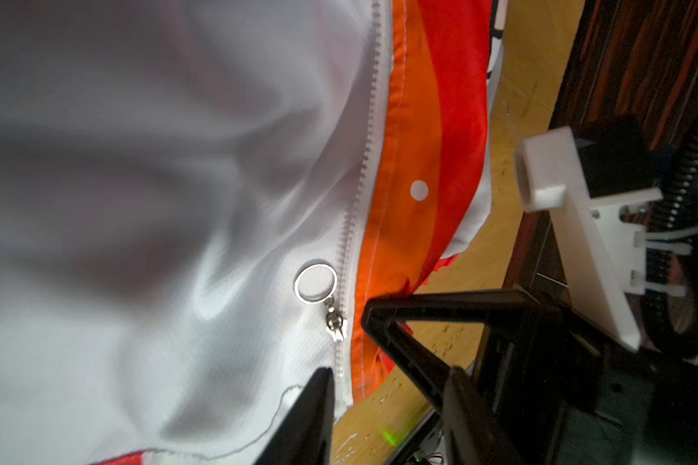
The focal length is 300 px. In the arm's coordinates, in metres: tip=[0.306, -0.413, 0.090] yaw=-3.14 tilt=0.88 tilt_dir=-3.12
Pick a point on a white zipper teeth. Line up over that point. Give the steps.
White zipper teeth: pixel (345, 272)
Going straight down, the gripper lands at: (261, 290)
Gap right in the picture ≈ 0.038 m
Gap up in the picture ≈ -0.005 m (as if seen from straight overhead; perspective puts the point's pixel above the landing spot)
Picture right, in the arm's axes = (cos(yaw), sin(yaw)) = (cos(-3.14), sin(-3.14)) = (-1.000, -0.002)
Picture up, in the arm's axes = (-sin(yaw), cos(yaw)) = (0.002, -1.000)
Move = gap right × picture right + gap up × picture up = 0.038 × (-1.000, -0.002) + (-0.005) × (0.002, -1.000) = (-0.038, 0.005) m
Target = tip + move = (0.306, -0.413) + (-0.038, 0.005) = (0.268, -0.408) m
Distance to move = √((-0.038)² + 0.005²) = 0.038 m
Lined up to begin with (within 0.02 m)? 0.038 ≥ 0.02, so no
